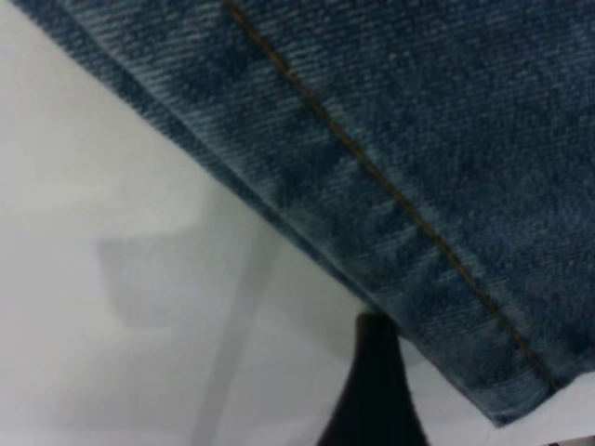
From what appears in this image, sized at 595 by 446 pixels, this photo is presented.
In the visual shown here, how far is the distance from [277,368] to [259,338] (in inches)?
0.43

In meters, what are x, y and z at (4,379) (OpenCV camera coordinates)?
(-0.068, 0.034, 0.130)

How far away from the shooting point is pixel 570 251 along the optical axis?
4.19 inches

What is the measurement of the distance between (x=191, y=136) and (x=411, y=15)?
0.04m

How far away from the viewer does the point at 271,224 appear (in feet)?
0.33

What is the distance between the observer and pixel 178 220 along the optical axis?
0.10 metres

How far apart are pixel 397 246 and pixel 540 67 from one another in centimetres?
3.7

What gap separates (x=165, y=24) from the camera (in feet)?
0.26

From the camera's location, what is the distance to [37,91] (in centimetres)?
8.8

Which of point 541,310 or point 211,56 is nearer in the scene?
point 211,56

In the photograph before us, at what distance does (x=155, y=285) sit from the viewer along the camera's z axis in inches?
4.46

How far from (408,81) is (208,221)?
4.3 centimetres

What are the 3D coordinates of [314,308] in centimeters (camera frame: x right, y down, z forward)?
(0.2, 1.7, 11.8)

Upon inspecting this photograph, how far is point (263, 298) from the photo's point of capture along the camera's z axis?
0.12m

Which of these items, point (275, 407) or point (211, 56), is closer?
point (211, 56)

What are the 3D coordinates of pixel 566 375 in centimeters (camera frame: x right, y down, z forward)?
(5.6, 3.1, 12.3)

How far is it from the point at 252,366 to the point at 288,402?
16mm

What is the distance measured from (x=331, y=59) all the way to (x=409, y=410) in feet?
0.18

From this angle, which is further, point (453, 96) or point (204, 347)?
point (204, 347)

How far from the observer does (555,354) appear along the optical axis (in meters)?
0.12

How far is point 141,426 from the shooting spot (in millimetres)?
142
